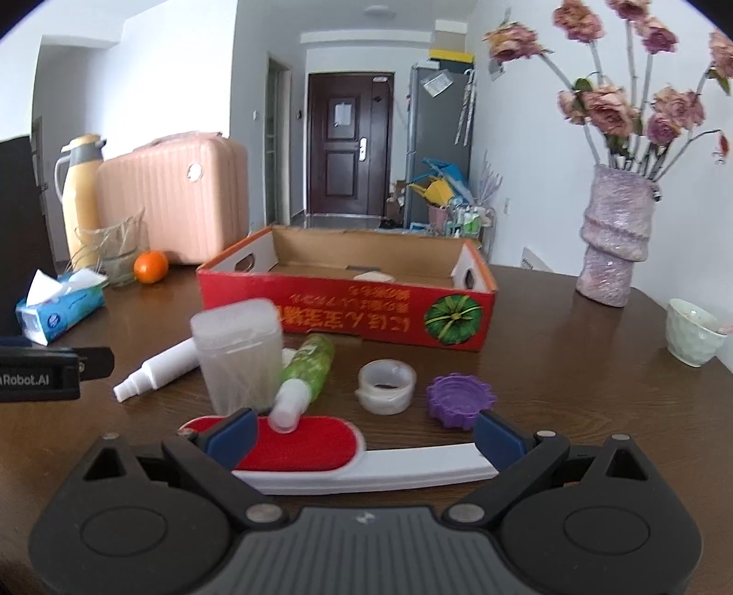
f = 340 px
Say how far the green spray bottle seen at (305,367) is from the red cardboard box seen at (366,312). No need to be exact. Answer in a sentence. The red cardboard box seen at (366,312) lies at a distance from the green spray bottle seen at (305,367) of about 0.11 meters.
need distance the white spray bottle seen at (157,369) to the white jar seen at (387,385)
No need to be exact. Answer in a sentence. The white jar seen at (387,385) lies at a distance from the white spray bottle seen at (157,369) of about 0.20 meters.
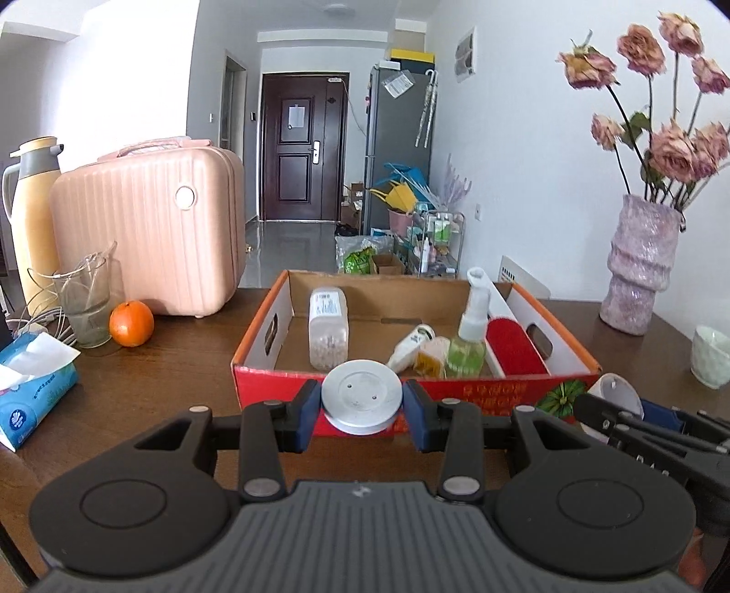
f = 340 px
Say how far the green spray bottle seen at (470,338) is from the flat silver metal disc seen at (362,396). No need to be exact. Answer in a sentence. The flat silver metal disc seen at (362,396) lies at a distance from the green spray bottle seen at (470,338) of about 0.14 meters.
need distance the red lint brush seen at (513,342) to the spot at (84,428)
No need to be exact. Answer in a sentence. The spot at (84,428) lies at a distance from the red lint brush seen at (513,342) of about 0.45 meters.
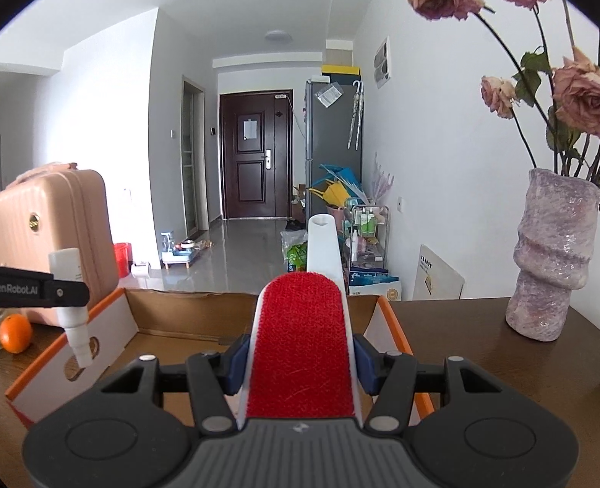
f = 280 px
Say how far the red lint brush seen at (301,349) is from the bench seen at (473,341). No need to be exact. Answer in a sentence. The bench seen at (473,341) lies at a distance from the red lint brush seen at (301,349) of about 0.31 meters.
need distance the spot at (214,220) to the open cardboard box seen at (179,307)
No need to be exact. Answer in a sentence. The open cardboard box seen at (179,307) lies at a distance from the spot at (214,220) of about 4.35 meters.
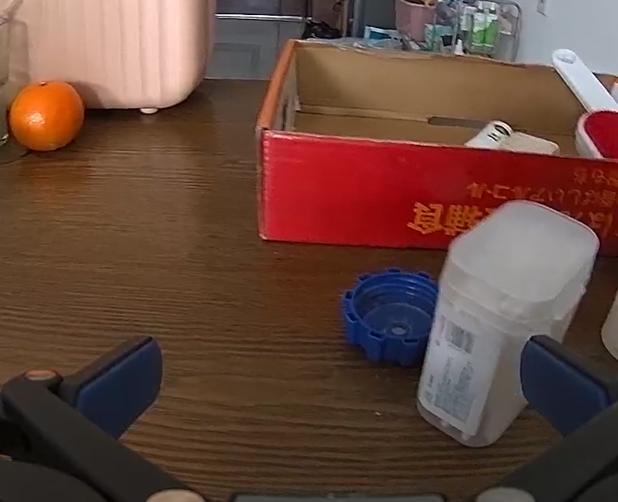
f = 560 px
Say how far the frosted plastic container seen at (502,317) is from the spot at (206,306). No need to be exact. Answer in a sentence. The spot at (206,306) lies at a distance from the frosted plastic container seen at (502,317) of about 0.16 meters.
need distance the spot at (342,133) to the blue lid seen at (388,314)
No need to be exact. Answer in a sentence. The blue lid seen at (388,314) lies at a distance from the spot at (342,133) of about 0.24 meters.
